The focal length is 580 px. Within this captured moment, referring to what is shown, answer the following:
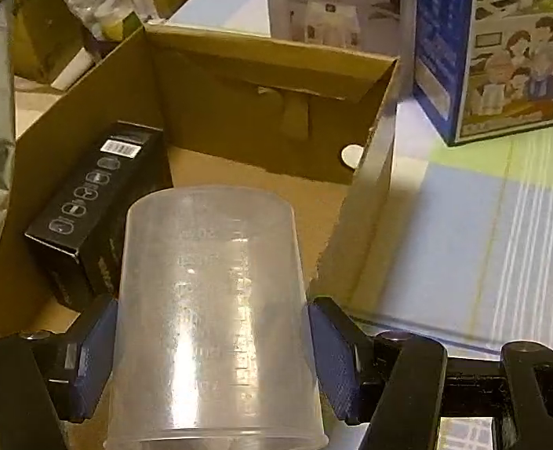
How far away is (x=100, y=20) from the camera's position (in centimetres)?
114.2

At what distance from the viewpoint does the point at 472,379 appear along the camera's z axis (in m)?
0.089

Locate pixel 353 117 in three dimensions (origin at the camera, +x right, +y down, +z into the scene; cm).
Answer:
(5.9, -8.1, 43.9)

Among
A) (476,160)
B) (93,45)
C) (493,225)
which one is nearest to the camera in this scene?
(493,225)

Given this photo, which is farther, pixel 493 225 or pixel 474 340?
pixel 493 225

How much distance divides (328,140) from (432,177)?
0.343 feet

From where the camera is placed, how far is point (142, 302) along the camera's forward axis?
132mm

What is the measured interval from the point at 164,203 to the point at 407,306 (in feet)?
0.983

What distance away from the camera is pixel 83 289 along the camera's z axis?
38.7 cm

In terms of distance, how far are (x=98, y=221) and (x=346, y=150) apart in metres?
0.207

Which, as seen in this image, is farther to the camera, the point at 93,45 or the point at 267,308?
the point at 93,45

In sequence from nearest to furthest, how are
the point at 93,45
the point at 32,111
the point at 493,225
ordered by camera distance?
1. the point at 493,225
2. the point at 32,111
3. the point at 93,45

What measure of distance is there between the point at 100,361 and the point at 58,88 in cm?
126.7

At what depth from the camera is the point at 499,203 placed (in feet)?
1.550

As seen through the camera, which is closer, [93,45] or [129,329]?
[129,329]

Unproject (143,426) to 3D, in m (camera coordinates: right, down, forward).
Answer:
(-0.027, 0.043, 0.117)

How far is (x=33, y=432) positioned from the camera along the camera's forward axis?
67 millimetres

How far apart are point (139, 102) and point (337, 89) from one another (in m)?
0.170

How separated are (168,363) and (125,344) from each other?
0.49 inches

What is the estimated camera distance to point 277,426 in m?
0.119

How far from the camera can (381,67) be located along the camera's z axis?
0.399 metres

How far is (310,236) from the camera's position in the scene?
460mm

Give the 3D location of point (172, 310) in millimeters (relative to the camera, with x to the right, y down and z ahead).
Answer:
(-23, 19, 130)
